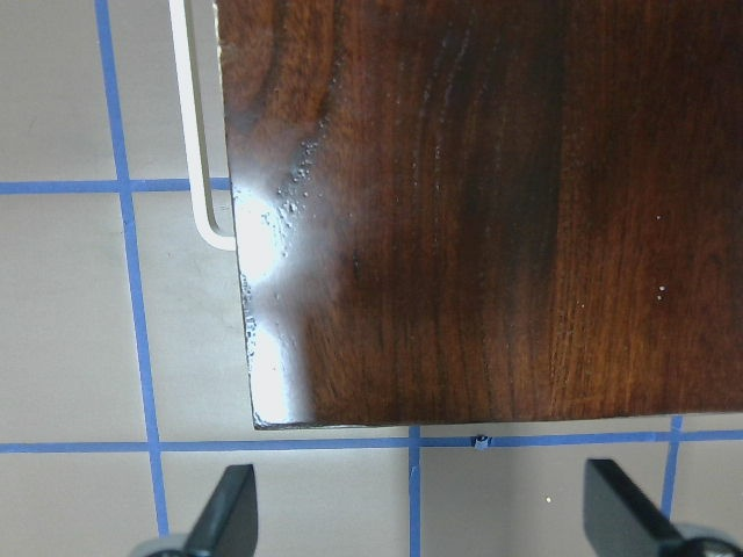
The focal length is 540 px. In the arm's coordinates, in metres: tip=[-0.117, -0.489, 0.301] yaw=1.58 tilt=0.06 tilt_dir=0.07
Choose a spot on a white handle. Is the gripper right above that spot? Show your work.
White handle: at (181, 17)
Where the gripper would land: (401, 366)
Offset right in the picture ≈ -0.105 m
Offset up in the picture ≈ 0.170 m
Picture right, in the arm's axes = (cos(yaw), sin(yaw)) = (cos(1.58), sin(1.58)) = (-0.009, 1.000)
Picture up, in the arm's axes = (-sin(yaw), cos(yaw)) = (-1.000, -0.009)
Move = offset right * picture right + offset up * picture up = -0.105 * (-0.009, 1.000) + 0.170 * (-1.000, -0.009) = (-0.169, -0.107) m
Target = tip + move = (-0.117, -0.489) + (-0.169, -0.107) = (-0.286, -0.596) m
Distance to move = sqrt((-0.169)^2 + (-0.107)^2) = 0.200 m
Lined up (within 0.02 m)? 0.200 >= 0.02, so no
